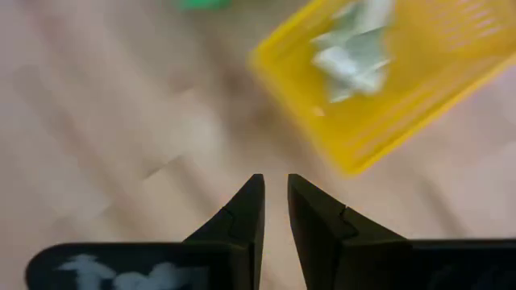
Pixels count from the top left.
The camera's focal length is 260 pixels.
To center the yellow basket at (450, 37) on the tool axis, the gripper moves 14.6 centimeters to the right and 6.4 centimeters up.
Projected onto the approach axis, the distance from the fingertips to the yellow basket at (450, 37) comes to 13.3 centimeters.
